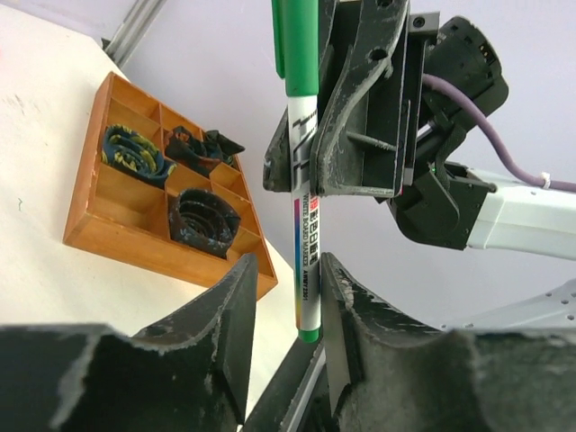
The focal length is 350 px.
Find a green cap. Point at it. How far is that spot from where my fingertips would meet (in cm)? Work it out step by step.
Where the fingertips would meet: pixel (287, 260), depth ≈ 14.9 cm
Green cap: pixel (294, 17), depth ≈ 10.1 cm
Forward = object depth − fingertip depth = 10.1 − 14.9 = -4.8 cm
Right of the fingertips ≈ 0.3 cm
Down from the fingertips ≈ -7.7 cm
Total distance = √(forward² + right² + down²) = √((-4.8)² + 0.3² + (-7.7)²) = 9.1 cm
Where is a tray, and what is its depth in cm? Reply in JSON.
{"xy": [117, 211], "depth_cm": 42.0}
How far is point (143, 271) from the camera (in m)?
0.39
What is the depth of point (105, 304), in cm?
33.1
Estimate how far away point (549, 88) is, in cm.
54.5
